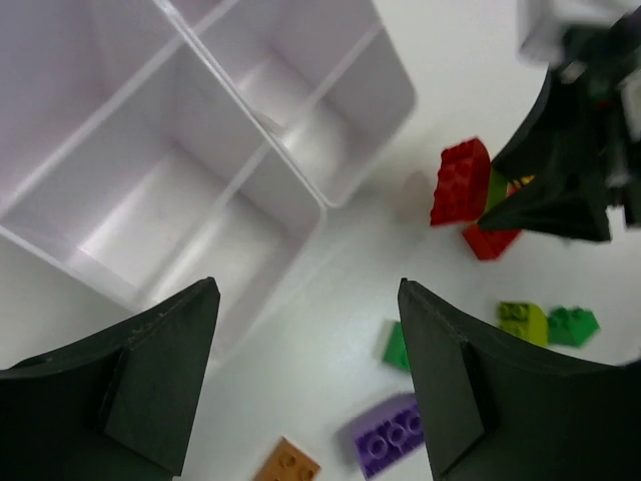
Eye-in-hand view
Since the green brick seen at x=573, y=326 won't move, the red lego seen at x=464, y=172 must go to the right in the image to meet it.
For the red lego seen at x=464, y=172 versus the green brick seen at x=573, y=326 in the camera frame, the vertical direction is up.
